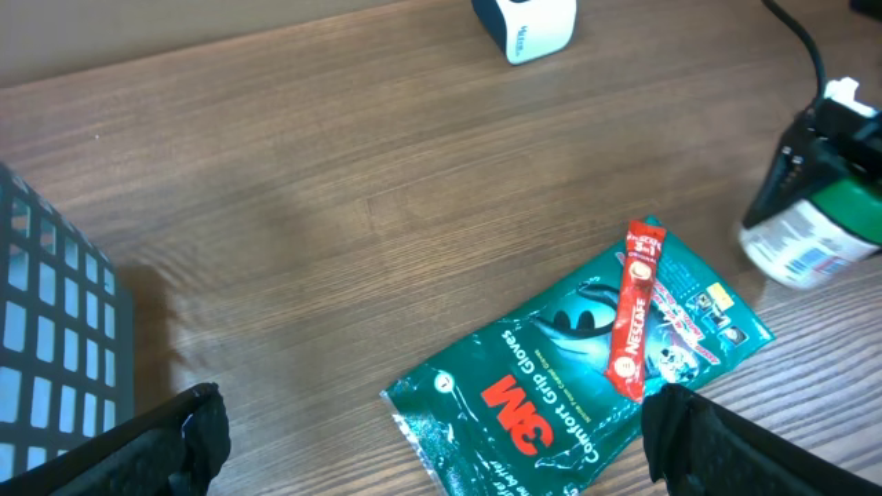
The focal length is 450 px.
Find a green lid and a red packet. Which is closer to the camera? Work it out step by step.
Green lid: pixel (846, 200), depth ≈ 29.4 cm
Red packet: pixel (644, 240), depth ≈ 38.6 cm
Comparison: 29.4 < 38.6
Closer: green lid
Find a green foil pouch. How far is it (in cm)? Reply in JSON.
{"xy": [516, 419], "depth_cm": 32.8}
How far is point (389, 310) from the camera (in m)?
0.39
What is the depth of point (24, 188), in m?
0.28
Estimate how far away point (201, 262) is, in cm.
40.6
